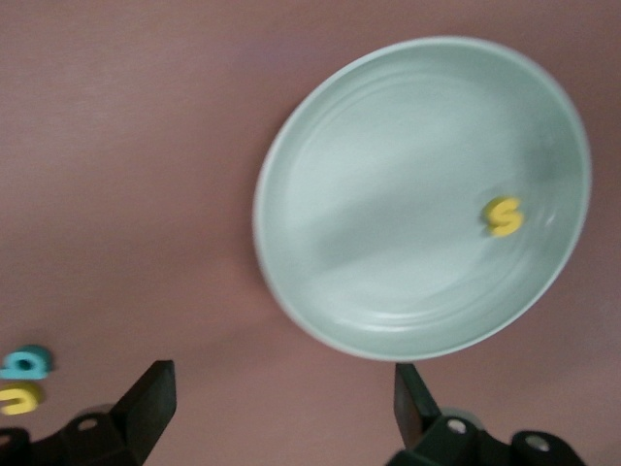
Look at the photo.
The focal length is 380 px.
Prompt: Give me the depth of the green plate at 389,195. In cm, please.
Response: 23.6

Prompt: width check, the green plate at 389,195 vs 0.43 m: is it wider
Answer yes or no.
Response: no

